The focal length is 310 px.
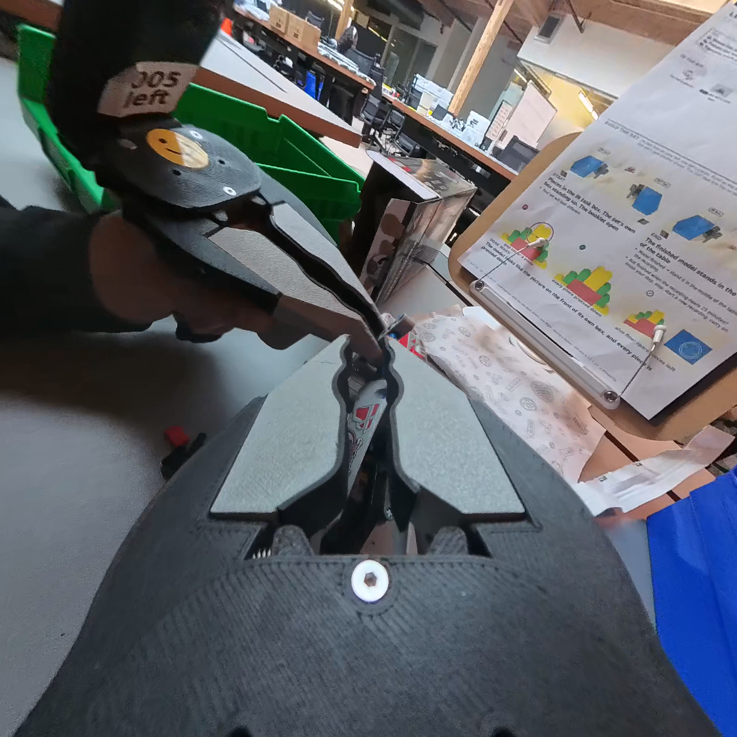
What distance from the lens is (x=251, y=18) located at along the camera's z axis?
2735 mm

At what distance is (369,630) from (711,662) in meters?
0.30

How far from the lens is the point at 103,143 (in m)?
0.13

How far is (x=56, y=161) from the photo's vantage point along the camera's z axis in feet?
0.92

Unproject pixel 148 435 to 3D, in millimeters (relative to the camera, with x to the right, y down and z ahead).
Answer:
(-134, 41, 189)

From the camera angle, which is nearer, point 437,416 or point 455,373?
point 437,416

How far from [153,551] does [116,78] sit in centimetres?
16.8

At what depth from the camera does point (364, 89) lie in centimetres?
292.9

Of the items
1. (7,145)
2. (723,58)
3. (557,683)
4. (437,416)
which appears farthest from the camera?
(723,58)

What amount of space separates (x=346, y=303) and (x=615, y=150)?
0.43 metres

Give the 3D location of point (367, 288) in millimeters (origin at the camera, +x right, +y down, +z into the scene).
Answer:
(-1, -87, 333)

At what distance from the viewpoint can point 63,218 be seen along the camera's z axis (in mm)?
168

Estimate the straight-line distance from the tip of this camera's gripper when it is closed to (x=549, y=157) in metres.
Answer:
0.42

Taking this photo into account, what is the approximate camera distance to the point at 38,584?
0.13 m

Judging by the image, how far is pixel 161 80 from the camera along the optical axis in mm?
133

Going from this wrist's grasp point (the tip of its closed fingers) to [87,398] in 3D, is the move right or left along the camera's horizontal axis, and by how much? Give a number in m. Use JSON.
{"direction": "left", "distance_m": 0.171}

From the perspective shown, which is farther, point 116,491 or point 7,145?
point 7,145

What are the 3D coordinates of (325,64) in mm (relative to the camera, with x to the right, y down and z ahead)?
(-367, -2608, 2654)

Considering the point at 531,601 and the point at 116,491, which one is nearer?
the point at 531,601

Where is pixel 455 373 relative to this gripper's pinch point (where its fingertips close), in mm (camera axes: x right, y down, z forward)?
(100, 20, 202)

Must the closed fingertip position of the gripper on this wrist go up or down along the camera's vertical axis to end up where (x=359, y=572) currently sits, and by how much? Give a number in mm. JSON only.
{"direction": "down", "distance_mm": 48}

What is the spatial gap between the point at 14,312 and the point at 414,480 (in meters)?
0.24

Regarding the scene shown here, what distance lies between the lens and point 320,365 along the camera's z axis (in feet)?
0.36

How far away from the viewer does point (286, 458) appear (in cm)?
7.5

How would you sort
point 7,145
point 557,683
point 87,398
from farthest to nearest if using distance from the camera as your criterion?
1. point 7,145
2. point 87,398
3. point 557,683

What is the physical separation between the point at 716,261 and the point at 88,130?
1.693 ft

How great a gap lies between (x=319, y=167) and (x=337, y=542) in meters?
0.48
